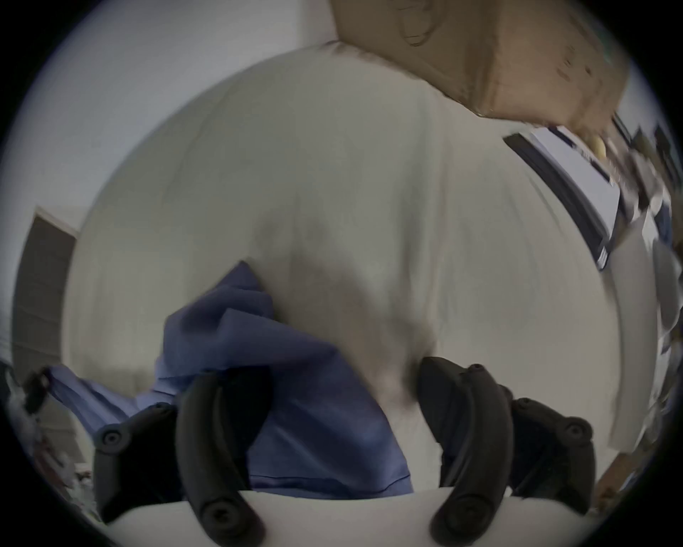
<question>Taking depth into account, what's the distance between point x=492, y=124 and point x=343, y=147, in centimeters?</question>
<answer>15 cm</answer>
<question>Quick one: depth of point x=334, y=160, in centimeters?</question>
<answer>Its depth is about 12 cm.</answer>
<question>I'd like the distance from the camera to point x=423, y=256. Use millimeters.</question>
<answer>Approximately 97 mm.</answer>
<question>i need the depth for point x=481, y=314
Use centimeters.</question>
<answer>8 cm from the camera.</answer>
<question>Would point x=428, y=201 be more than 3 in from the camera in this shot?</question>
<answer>Yes.</answer>
